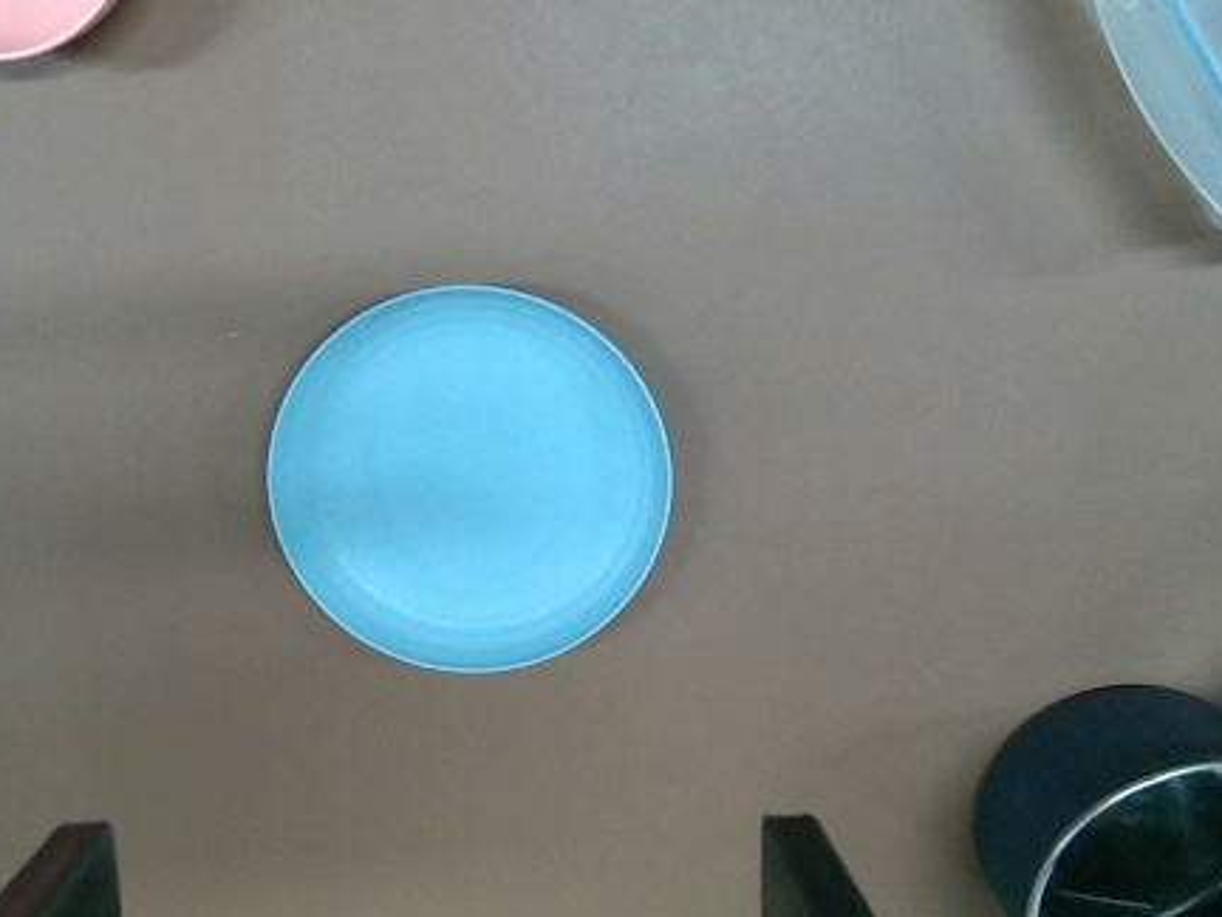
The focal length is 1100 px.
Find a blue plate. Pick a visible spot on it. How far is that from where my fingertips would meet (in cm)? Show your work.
Where the fingertips would meet: pixel (444, 833), depth ≈ 16.4 cm
Blue plate: pixel (468, 479), depth ≈ 56.8 cm
Forward = object depth - fingertip depth = 56.8 - 16.4 = 40.4 cm
Right of the fingertips ≈ -1.4 cm
Down from the fingertips ≈ -3.6 cm
Straight-line distance = sqrt(forward^2 + right^2 + down^2) = sqrt(40.4^2 + (-1.4)^2 + (-3.6)^2) = 40.6 cm
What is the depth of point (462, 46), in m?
0.517
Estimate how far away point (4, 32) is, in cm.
48.3
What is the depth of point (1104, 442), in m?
0.551
